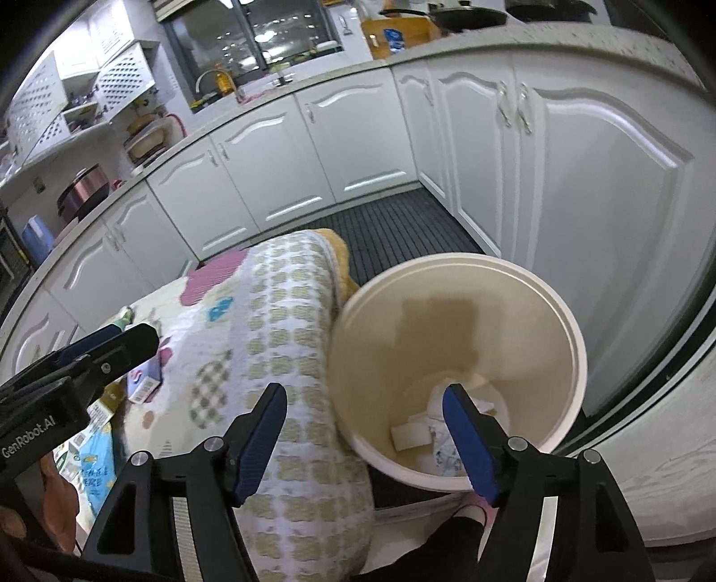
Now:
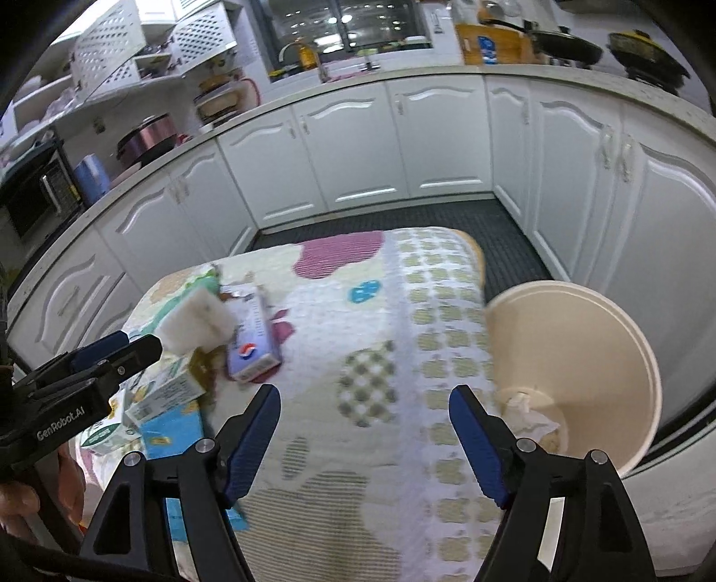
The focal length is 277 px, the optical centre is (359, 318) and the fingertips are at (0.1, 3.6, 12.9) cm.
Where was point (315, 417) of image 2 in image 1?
[175, 424]
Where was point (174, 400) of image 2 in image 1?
[95, 425]
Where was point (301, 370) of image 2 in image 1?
[171, 387]
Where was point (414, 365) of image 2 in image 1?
[243, 369]
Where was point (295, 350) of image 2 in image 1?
[170, 370]
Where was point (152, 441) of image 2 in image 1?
[86, 460]
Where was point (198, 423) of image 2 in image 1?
[111, 441]
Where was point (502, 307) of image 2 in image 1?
[385, 292]
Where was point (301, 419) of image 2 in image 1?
[167, 427]
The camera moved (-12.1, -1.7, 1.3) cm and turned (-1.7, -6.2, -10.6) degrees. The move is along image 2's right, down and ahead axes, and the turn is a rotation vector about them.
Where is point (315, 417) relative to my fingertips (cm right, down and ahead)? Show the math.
In image 1: (175, 424)
Lens distortion: too large to triangulate
Depth: about 20.0 cm
Right of the camera: about -3.4 cm
Down from the camera: about 7.5 cm
Offset = (right, down, depth) - fingertips = (-3.4, 7.5, 20.0) - (0.1, 3.6, 12.9) = (-3.5, 3.9, 7.1) cm
If I closed now, would that point be between the fingertips? no
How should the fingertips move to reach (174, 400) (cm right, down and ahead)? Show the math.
In image 1: (95, 425)
Lens distortion: too large to triangulate
Depth: about 20.6 cm
Right of the camera: about -17.2 cm
Down from the camera: about 7.6 cm
Offset = (right, down, depth) - fingertips = (-17.2, 7.6, 20.6) - (0.1, 3.6, 12.9) = (-17.3, 4.0, 7.7) cm
If I closed now, would that point be between the fingertips? no
